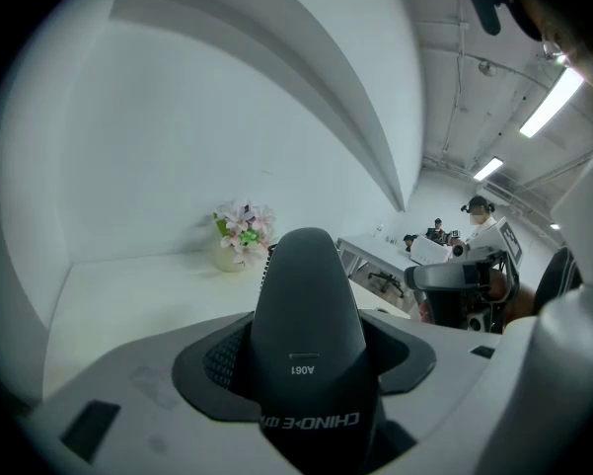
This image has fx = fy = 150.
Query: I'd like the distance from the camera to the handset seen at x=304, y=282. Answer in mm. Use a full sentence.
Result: The handset seen at x=304, y=282 appears at a camera distance of 98mm.
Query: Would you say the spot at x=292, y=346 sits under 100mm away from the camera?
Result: yep
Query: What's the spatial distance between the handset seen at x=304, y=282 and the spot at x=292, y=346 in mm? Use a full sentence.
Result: The real-world distance between the handset seen at x=304, y=282 and the spot at x=292, y=346 is approximately 40mm.
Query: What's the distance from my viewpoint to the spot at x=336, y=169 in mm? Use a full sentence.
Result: The depth of the spot at x=336, y=169 is 745mm.
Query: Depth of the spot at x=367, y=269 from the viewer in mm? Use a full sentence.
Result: The spot at x=367, y=269 lies at roughly 2675mm from the camera.
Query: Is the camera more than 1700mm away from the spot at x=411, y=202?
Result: yep
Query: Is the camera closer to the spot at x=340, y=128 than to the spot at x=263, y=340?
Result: nope
